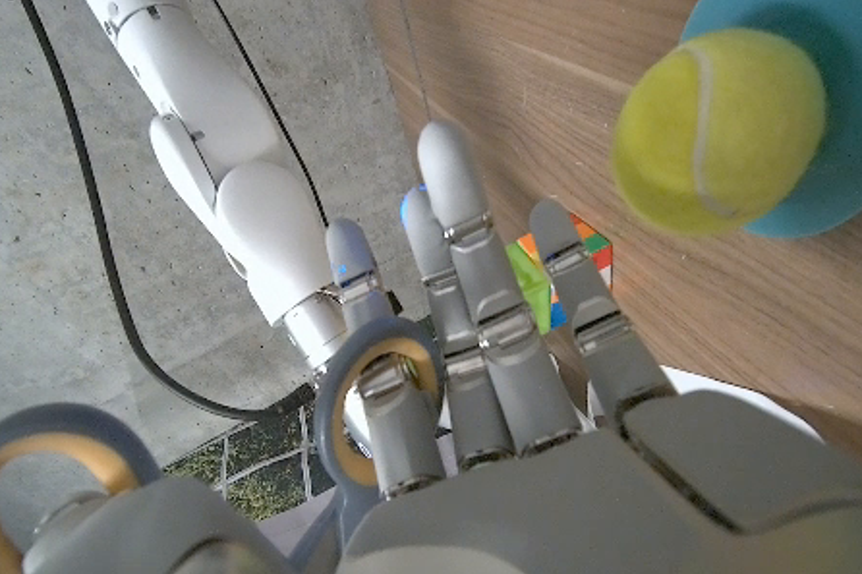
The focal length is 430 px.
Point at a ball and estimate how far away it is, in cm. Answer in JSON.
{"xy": [719, 128], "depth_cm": 14.0}
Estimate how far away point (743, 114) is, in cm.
13.7
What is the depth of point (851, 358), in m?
0.19
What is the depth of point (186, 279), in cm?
90.6
